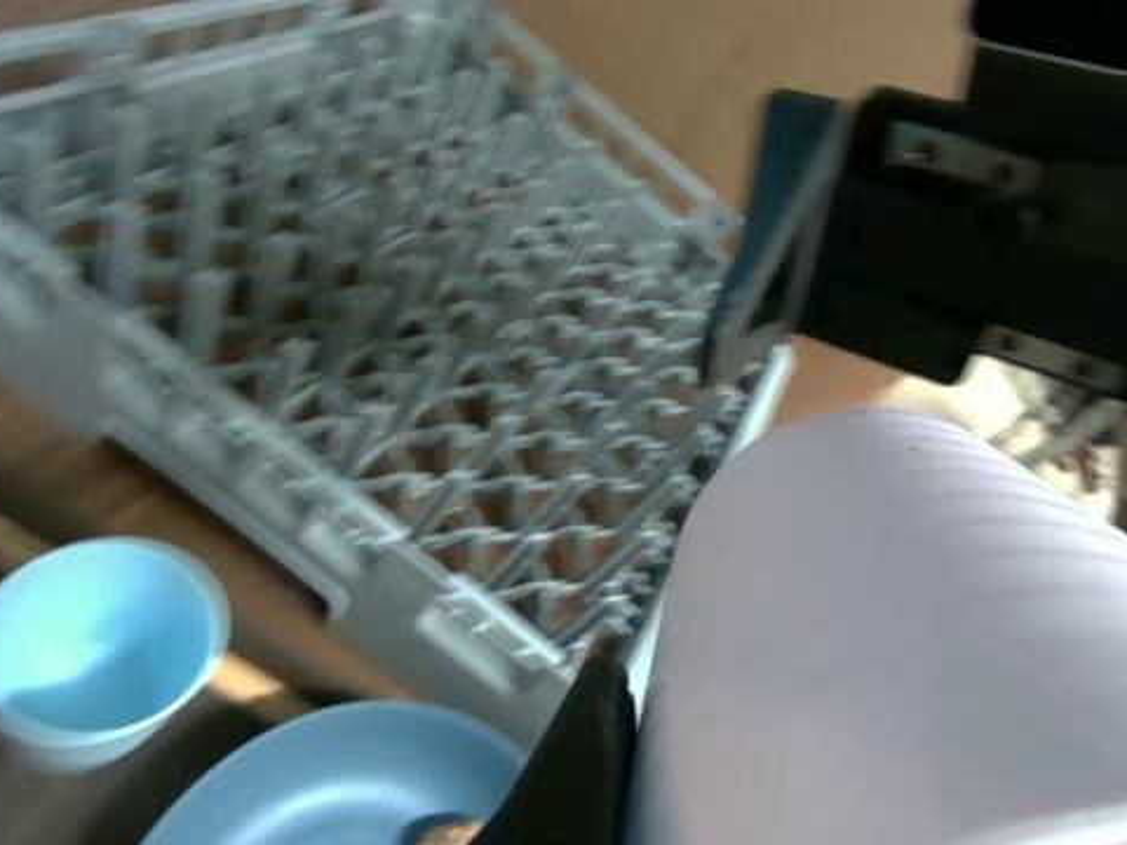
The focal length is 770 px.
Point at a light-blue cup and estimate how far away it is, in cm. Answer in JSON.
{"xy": [95, 634], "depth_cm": 30.6}
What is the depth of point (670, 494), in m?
0.584
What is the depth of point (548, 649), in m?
0.362
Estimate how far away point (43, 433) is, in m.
0.379
